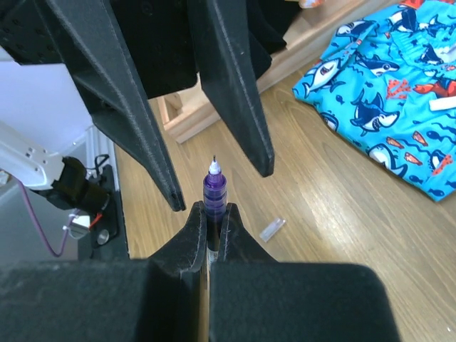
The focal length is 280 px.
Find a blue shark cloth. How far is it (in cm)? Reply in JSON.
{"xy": [387, 63], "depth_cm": 41.9}
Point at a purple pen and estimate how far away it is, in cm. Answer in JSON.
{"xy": [214, 183], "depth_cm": 11.0}
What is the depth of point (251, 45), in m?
0.402
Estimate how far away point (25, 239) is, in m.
0.669
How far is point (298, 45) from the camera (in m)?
0.493
